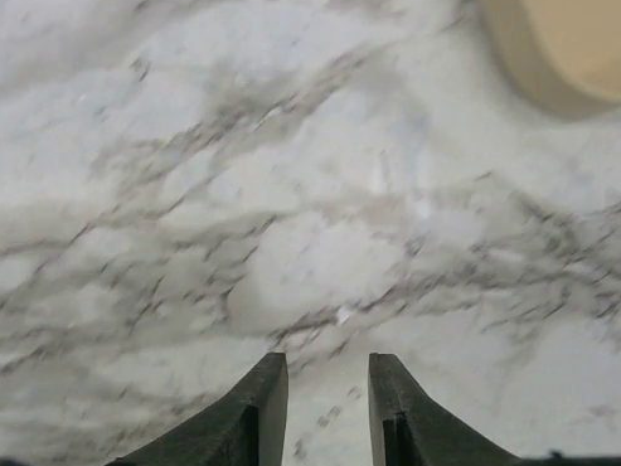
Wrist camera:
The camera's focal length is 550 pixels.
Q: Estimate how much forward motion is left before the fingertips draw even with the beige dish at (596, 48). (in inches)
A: 6.2 inches in the pointing direction.
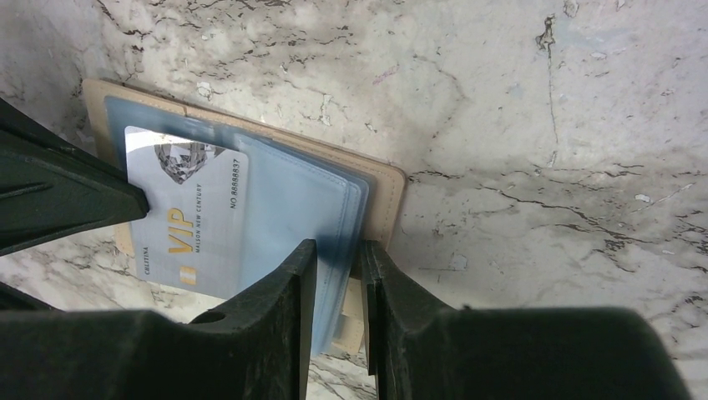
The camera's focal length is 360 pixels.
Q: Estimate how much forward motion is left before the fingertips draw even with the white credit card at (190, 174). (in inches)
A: 1.2 inches in the pointing direction.
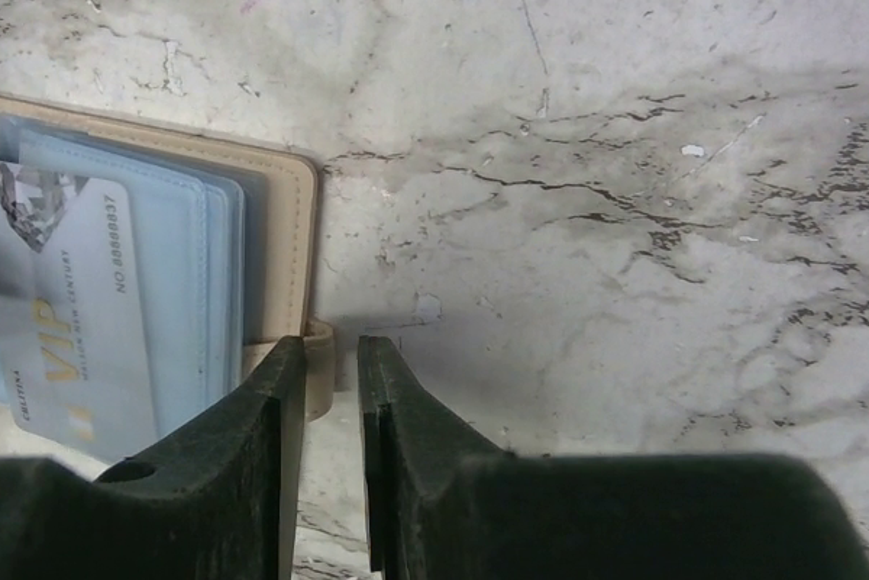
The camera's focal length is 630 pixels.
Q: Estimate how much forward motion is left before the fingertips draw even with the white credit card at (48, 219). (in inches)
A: 1.0 inches in the pointing direction.
